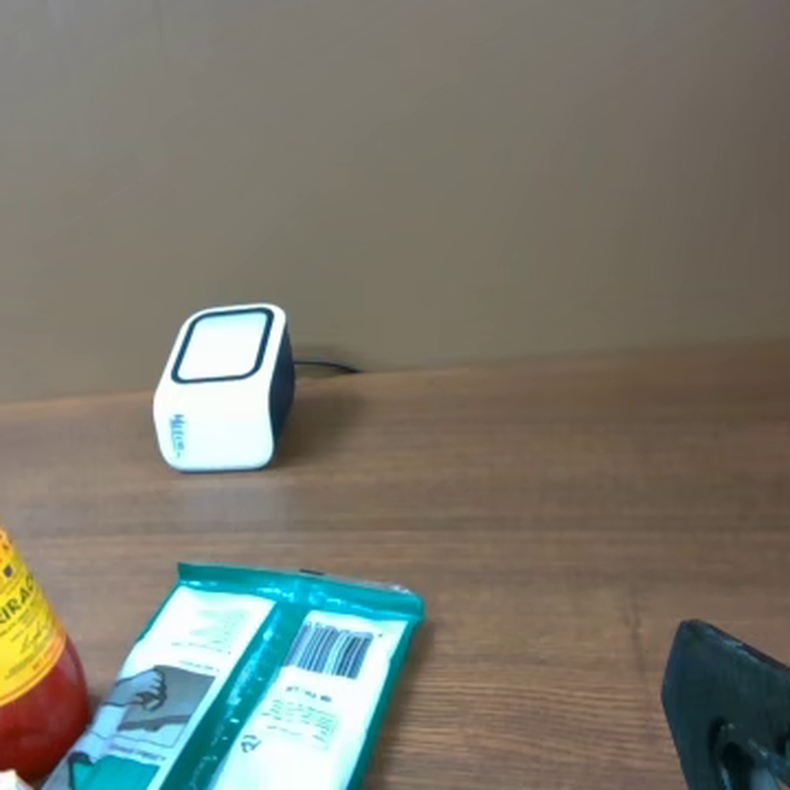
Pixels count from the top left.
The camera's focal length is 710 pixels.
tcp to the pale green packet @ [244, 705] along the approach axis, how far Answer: 14.9 cm more.
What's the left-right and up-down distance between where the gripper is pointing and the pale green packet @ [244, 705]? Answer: Correction is 3.4 cm left and 17.6 cm down.
